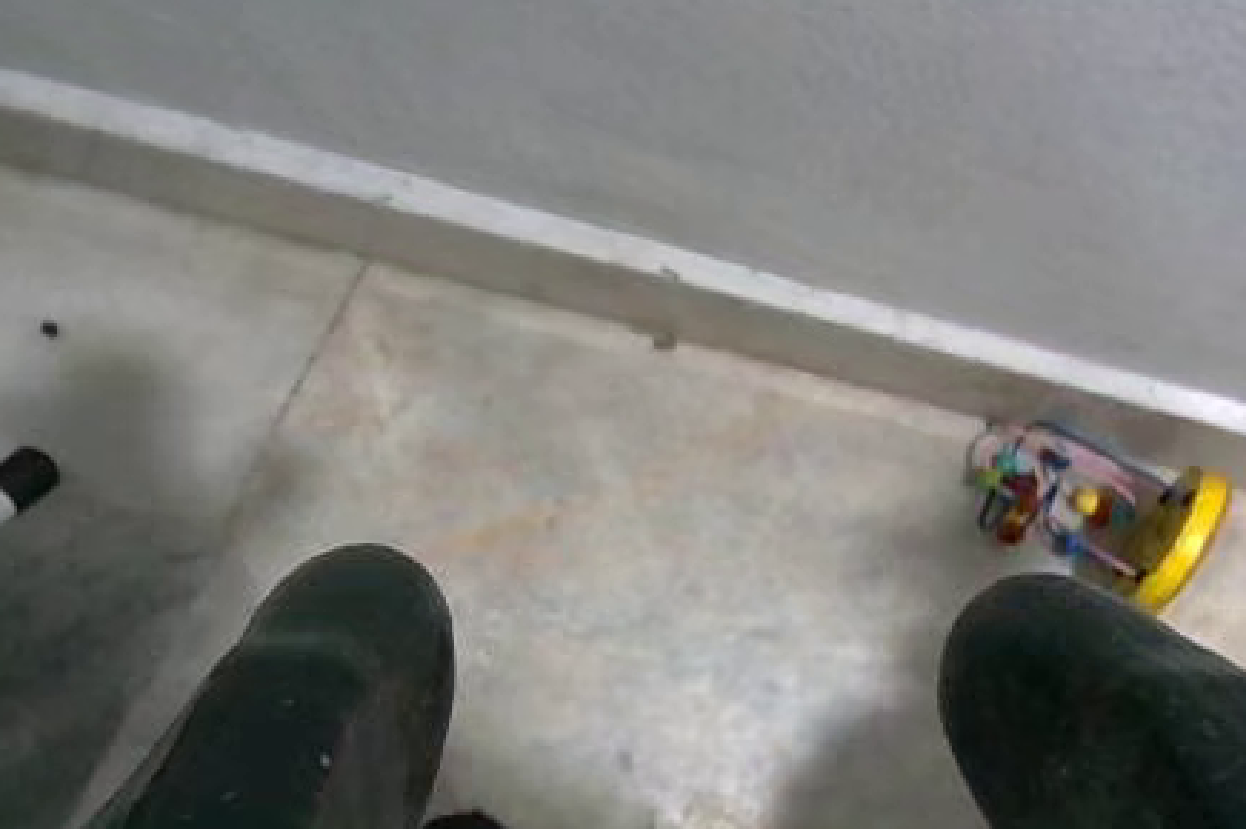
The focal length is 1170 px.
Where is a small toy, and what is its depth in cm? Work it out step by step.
Position in the image: (1133, 530)
Edge pixels: (972, 444), (1203, 551)
Apparent size = √((1203 − 972)² + (551 − 444)²) = 255 px
True size ≈ 13.8 cm
Depth = focal length × true size ÷ apparent size = 1170 × 13.8 ÷ 255 = 63.3 cm
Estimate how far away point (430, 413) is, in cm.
65.5
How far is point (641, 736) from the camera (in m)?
0.641
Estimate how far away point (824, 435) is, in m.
0.672
